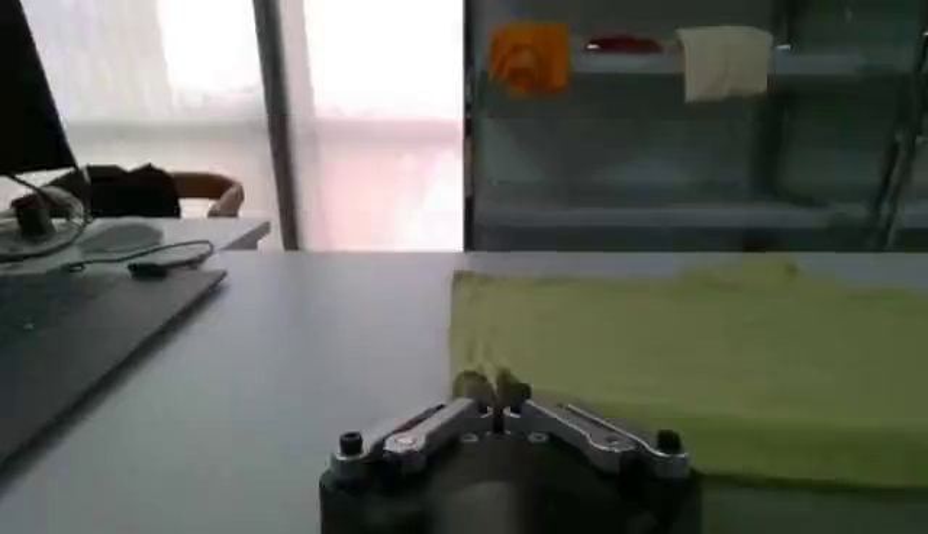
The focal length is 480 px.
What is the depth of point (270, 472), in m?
0.269
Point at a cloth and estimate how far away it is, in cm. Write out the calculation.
Pixel: (727, 51)
Edge pixels: (684, 65), (771, 59)
Size in the image = sqrt((771 - 684)**2 + (65 - 59)**2) = 87 px
Actual size ~ 19.9 cm
Distance from the camera = focal length * actual size / size in the image = 480 * 19.9 / 87 = 109.8 cm
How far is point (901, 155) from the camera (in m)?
1.047
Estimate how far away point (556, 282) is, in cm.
55.3
